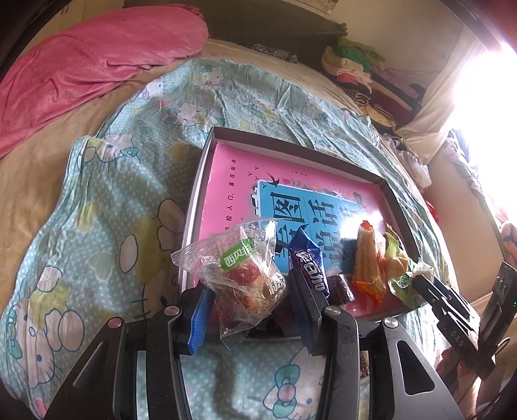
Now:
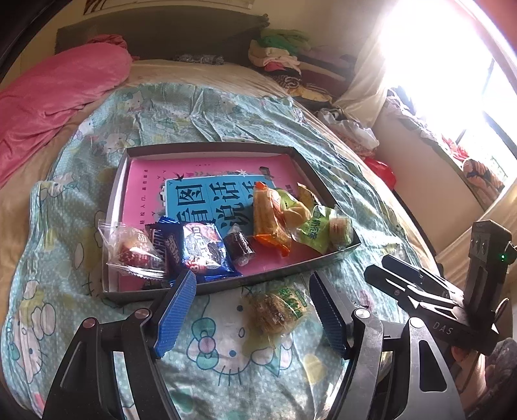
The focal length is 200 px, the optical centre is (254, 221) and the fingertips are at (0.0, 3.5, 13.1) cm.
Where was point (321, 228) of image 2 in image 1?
[409, 281]
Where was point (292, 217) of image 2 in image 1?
[396, 268]
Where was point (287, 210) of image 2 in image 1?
[395, 259]
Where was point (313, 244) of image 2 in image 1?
[405, 299]
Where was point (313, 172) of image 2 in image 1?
[401, 213]
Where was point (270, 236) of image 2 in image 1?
[369, 285]
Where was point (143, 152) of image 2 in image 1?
[233, 136]
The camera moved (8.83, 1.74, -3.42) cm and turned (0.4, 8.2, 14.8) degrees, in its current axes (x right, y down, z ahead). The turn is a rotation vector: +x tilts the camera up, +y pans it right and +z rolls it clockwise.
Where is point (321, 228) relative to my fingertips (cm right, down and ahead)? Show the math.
In image 1: (409, 281)
Lens distortion: too large to triangulate
Depth ~ 24.2 cm
Right of the camera ~ 8.5 cm
Down from the camera ~ 0.8 cm
From the fingertips = (right, down, depth) - fingertips = (8.5, 0.8, 24.2) - (0.0, 3.5, 13.1) = (8.5, -2.7, 11.1) cm
Would the fingertips close on that exact spot? no
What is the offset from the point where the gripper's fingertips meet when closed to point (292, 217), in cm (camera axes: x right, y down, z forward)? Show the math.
In image 1: (396, 268)
Lens distortion: too large to triangulate
Depth ~ 23.3 cm
Right of the camera = (x - centre x) * depth / focal length = (292 - 254) * 23.3 / 200 = 4.4 cm
Down from the camera = (y - centre y) * depth / focal length = (217 - 221) * 23.3 / 200 = -0.5 cm
From the fingertips = (right, down, depth) - fingertips = (4.4, -0.5, 23.3) - (0.0, 3.5, 13.1) = (4.4, -4.0, 10.2) cm
Would the fingertips close on that exact spot? no
